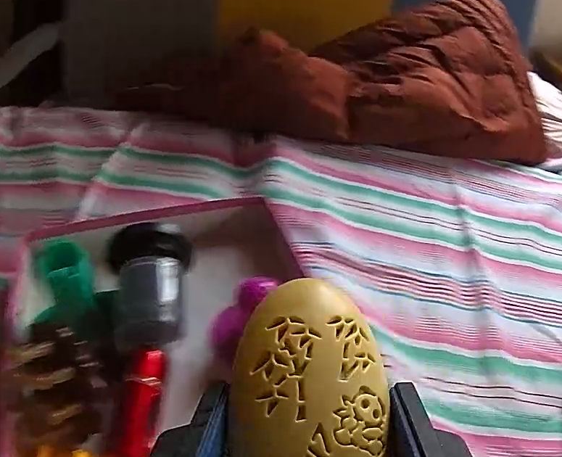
- Please report the distance between the lens and the surface at (470, 215). Measure in inches. Answer in a sentence.
- The depth is 16.6 inches.
- How far away does the surface at (524, 429) sit from the point where this was shot? Measure in inches. Tell me briefly.
- About 9.4 inches.
- Guess how far the surface at (508, 423) is from the lens. Measure in inches. Tell me briefly.
- Depth: 9.5 inches.
- How much distance lies between the surface at (283, 332) and the surface at (524, 429), point to point? Measure in inches. Tell me briefly.
- Looks like 9.1 inches.
- Estimate the camera's range to the surface at (452, 162). Measure in inches. Tell me briefly.
- 19.7 inches.
- Estimate the distance between the camera and the surface at (283, 332). Measure in inches. Tell me briefly.
- 4.3 inches.
